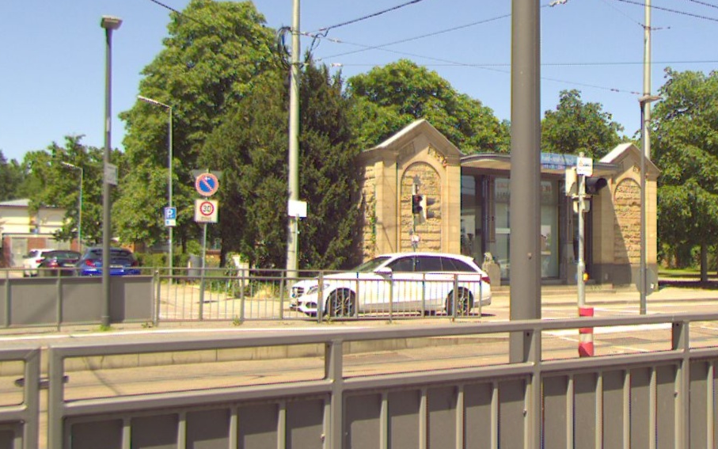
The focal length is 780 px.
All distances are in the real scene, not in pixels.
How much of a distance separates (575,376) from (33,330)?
24.6 ft

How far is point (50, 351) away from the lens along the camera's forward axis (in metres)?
9.80

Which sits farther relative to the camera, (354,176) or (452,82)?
(452,82)

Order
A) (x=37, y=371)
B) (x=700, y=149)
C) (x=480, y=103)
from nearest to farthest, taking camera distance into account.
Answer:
(x=37, y=371), (x=700, y=149), (x=480, y=103)

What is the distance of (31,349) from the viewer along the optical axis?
9696 mm

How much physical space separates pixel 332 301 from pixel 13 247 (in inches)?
2313

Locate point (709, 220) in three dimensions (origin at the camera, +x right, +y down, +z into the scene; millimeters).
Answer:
(15177, -187, 32482)

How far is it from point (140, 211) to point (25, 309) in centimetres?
2520

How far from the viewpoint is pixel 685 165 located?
31735 mm

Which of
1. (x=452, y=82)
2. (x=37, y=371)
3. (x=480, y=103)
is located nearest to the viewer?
(x=37, y=371)

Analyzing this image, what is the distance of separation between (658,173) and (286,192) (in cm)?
1797

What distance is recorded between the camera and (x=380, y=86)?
149 feet

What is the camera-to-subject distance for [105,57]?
12588 mm

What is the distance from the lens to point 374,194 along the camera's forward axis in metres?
24.2

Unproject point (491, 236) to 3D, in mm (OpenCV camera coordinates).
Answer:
(4447, 386, 25869)

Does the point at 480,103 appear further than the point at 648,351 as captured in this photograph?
Yes

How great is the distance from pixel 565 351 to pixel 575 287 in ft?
53.1

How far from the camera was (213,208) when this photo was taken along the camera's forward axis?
25.6 metres

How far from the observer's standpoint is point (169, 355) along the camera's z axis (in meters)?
10.4

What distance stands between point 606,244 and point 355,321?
17357mm

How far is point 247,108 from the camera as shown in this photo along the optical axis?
25981 millimetres

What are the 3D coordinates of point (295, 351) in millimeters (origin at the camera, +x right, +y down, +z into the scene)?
(-885, 1745, 11178)

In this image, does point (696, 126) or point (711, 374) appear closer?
point (711, 374)
